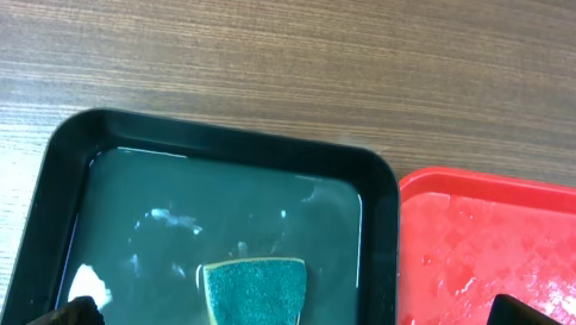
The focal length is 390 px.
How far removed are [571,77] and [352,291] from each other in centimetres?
26.3

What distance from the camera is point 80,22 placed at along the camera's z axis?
26.2cm

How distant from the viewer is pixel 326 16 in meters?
0.295

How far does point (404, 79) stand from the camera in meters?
0.290

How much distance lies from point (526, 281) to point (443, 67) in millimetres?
167

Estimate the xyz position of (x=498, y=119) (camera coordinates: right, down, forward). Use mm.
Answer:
(162, -33, 294)

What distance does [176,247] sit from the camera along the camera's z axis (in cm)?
22.5

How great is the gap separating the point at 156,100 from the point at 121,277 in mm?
112

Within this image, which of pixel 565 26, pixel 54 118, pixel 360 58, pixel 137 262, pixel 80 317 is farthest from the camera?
pixel 565 26

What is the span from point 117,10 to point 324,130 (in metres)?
0.163

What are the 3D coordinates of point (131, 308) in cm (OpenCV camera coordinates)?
(-8.7, 8.1, 21.2)

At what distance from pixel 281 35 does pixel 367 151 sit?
0.390 ft

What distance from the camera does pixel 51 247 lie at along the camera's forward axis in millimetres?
199

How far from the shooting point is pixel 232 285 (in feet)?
0.646

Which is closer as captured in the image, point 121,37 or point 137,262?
point 137,262

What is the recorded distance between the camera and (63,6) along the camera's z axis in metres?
0.263

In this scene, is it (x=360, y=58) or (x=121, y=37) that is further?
(x=360, y=58)

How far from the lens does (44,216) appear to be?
0.191 m

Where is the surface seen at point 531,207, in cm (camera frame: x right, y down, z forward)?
(17.5, 3.3, 27.1)

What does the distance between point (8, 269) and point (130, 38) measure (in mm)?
159

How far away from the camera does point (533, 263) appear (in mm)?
261

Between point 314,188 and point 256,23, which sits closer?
point 314,188

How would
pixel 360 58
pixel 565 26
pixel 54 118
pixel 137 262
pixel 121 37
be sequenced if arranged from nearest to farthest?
pixel 137 262
pixel 54 118
pixel 121 37
pixel 360 58
pixel 565 26
